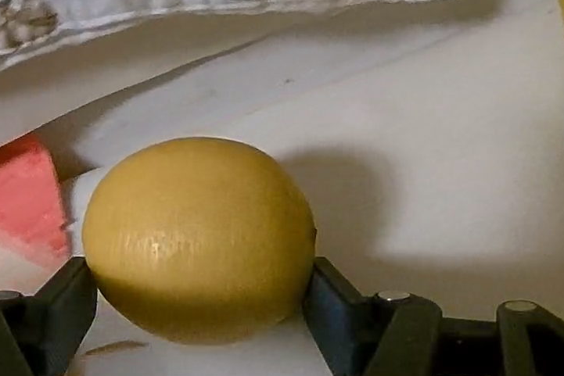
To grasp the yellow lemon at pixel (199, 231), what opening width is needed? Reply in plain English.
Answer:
The physical width of the yellow lemon at pixel (199, 231) comes out to 5.2 centimeters.
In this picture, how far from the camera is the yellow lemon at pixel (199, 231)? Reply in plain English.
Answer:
The z-distance from the camera to the yellow lemon at pixel (199, 231) is 11.9 centimeters.
